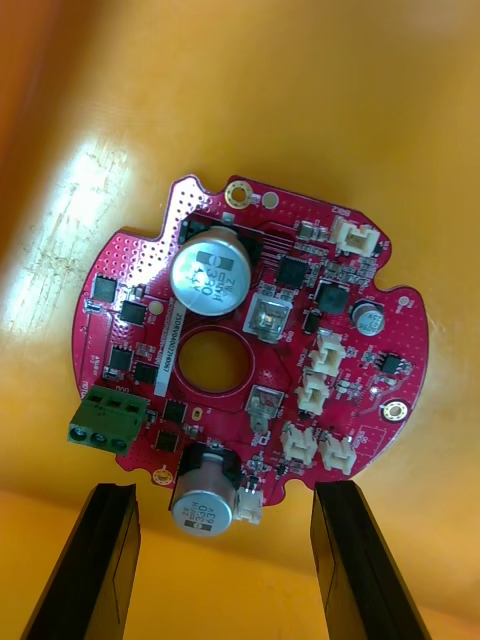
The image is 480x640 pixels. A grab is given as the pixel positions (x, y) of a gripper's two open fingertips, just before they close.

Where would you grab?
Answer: [[87, 230], [100, 490]]

